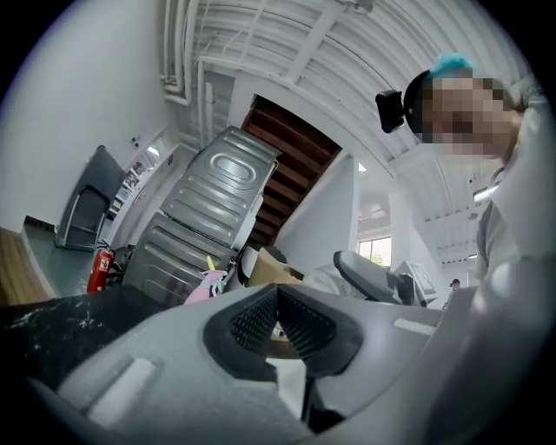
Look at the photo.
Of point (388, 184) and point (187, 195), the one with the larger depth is point (388, 184).
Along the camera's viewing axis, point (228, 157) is 33 inches out.
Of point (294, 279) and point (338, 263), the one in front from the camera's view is point (338, 263).
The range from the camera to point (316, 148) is 63 inches.
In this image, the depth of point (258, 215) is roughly 90 inches.
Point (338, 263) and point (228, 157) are 38 inches apart.
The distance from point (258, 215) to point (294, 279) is 72 inches.
